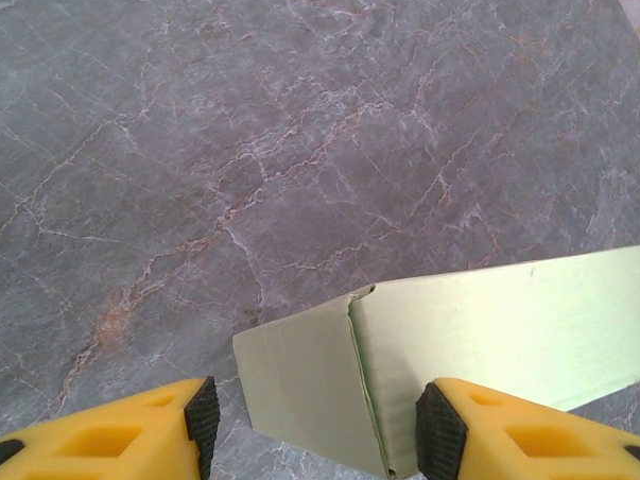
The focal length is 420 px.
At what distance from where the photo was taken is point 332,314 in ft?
0.332

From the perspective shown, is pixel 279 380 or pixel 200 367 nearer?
pixel 279 380

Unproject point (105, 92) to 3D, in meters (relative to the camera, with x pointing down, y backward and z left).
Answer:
(-0.065, -0.182, 0.095)

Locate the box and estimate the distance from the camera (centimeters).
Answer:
[489,329], 10.9 centimeters

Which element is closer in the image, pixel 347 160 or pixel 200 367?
pixel 200 367

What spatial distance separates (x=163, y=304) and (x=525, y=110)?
0.966 feet

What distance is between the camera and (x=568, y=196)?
31.4 cm

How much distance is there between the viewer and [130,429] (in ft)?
0.228

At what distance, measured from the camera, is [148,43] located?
0.649 ft

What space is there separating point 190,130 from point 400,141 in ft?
0.406

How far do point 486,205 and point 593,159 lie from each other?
144mm

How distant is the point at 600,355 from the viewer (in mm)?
127

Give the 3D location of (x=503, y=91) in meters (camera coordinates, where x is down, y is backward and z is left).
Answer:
(-0.111, -0.313, -0.137)

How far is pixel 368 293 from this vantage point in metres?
0.097

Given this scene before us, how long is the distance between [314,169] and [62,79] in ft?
0.395

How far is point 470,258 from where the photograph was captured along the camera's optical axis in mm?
253

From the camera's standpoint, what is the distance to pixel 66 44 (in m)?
0.180
